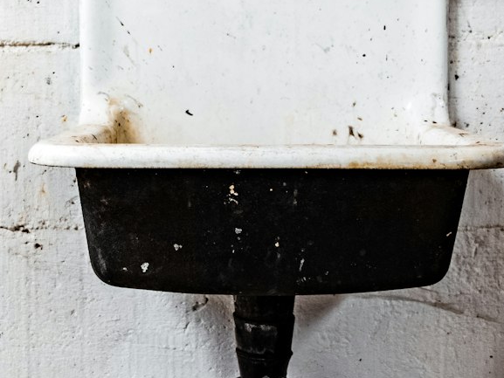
Physically, the black sink underside is about 0.33 m in length.
Comparing the black sink underside with the white sink basin, the object at greater depth is the white sink basin.
The z-distance from the camera to the white sink rim is 1.01 m.
